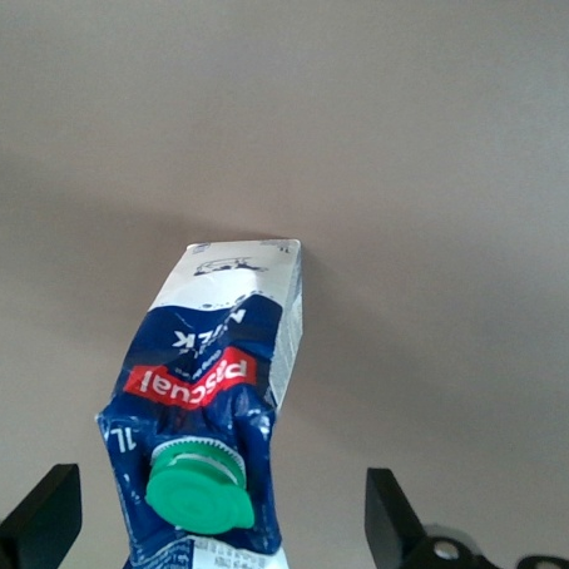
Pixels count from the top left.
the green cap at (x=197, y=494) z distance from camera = 14.6 centimeters
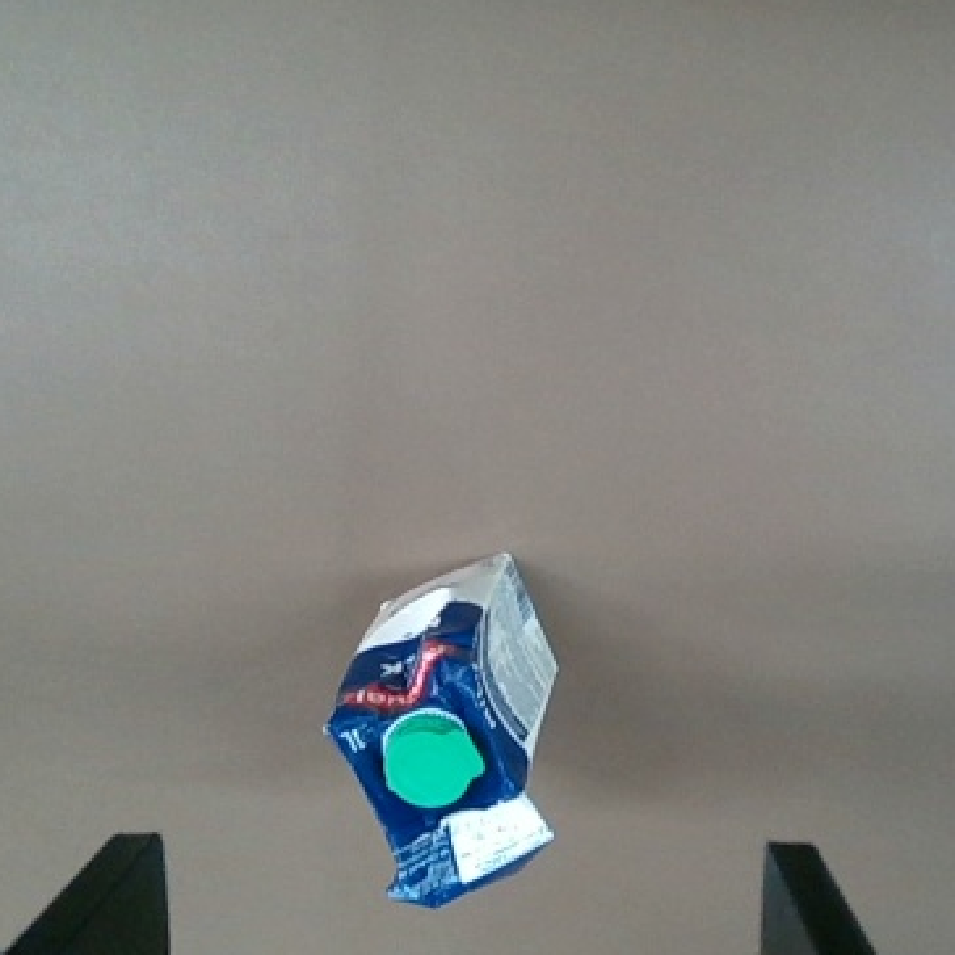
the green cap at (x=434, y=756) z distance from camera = 34.6 centimeters
